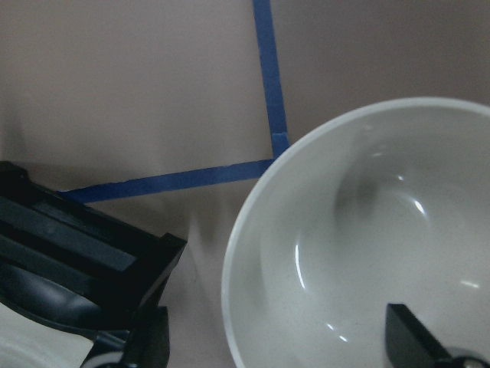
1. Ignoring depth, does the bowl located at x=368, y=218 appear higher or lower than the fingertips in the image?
Higher.
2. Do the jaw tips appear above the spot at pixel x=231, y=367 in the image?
Yes.
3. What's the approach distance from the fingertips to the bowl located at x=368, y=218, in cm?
5cm.
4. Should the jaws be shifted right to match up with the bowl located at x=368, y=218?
Yes.
